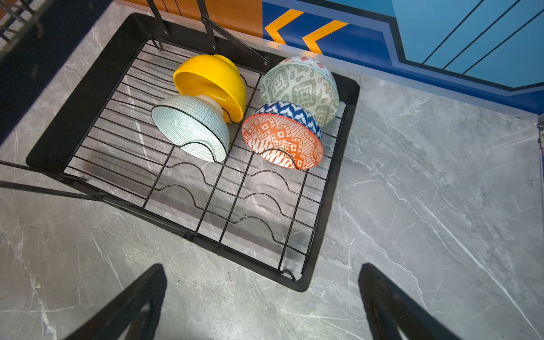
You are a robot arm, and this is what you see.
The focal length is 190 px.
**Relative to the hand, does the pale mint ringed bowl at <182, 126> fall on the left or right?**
left

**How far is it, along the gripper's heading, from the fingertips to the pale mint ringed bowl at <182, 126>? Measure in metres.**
0.240 metres

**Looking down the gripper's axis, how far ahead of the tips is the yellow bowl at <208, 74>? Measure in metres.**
0.203 metres

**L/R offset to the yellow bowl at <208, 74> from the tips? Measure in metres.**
left by 0.069 metres

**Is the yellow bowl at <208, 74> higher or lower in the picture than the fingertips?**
higher

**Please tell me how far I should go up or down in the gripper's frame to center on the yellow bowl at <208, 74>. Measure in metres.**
up by 0.073 metres

